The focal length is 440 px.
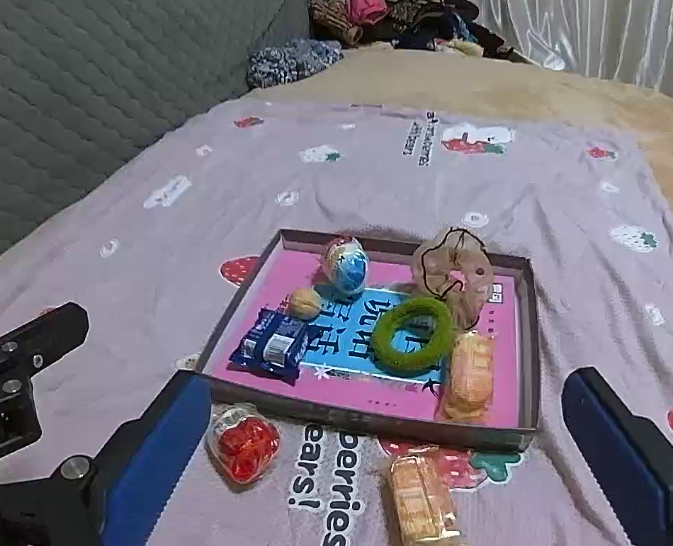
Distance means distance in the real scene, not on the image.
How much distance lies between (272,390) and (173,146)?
0.604 m

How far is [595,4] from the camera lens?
70.84 inches

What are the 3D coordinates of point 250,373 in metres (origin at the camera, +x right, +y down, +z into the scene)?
(-0.084, 0.097, 0.409)

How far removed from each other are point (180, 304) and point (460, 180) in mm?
448

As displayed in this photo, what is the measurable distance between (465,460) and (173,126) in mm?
985

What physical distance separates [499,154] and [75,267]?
2.372 feet

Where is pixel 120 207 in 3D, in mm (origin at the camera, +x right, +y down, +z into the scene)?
(-359, -102, 648)

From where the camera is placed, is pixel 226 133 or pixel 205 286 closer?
pixel 205 286

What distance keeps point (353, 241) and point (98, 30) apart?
2.461ft

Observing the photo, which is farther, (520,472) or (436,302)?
(436,302)

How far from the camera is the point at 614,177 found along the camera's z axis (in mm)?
645

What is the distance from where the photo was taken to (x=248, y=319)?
463mm

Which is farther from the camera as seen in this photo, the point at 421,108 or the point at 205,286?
the point at 421,108

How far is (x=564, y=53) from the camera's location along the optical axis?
198.5 centimetres

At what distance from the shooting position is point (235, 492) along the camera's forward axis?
0.313 metres

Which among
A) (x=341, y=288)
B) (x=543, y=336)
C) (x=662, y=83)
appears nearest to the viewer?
(x=543, y=336)

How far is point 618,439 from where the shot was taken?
0.076 metres

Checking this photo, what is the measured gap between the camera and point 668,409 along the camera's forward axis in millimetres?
311

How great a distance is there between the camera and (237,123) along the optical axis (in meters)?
0.889

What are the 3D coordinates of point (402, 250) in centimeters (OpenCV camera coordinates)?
(7.7, -2.7, 51.2)

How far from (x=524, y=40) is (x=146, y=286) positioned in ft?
7.655

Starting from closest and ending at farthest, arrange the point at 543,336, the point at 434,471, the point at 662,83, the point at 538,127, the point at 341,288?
the point at 434,471, the point at 543,336, the point at 341,288, the point at 538,127, the point at 662,83

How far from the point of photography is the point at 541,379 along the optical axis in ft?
1.115
